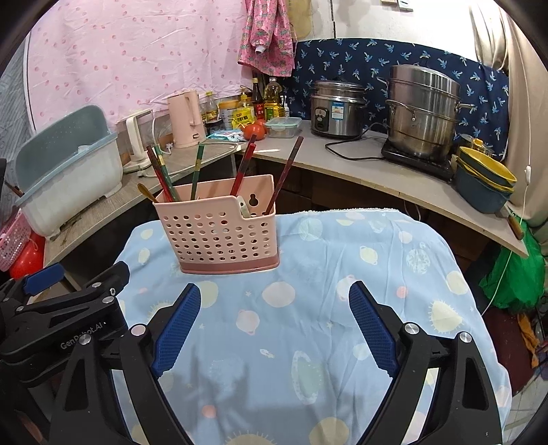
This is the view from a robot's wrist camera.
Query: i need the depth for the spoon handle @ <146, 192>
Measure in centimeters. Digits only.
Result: 26.3
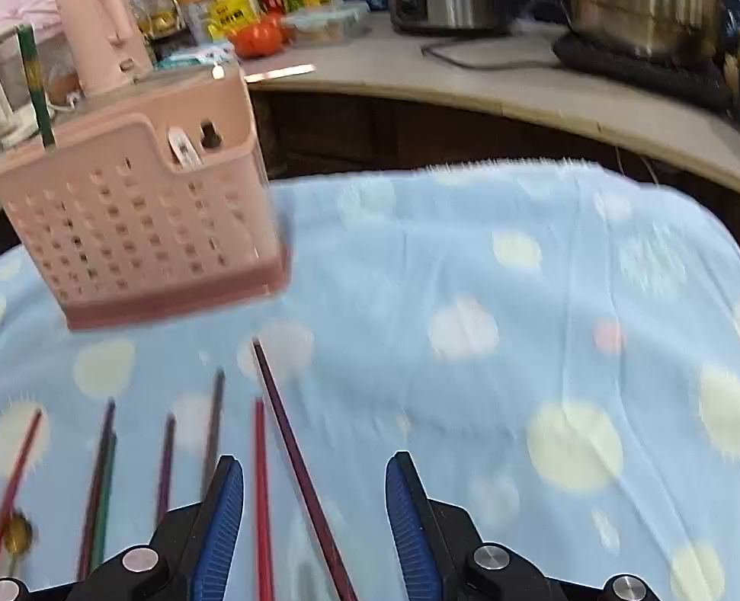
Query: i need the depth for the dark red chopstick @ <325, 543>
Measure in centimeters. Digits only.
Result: 18.8
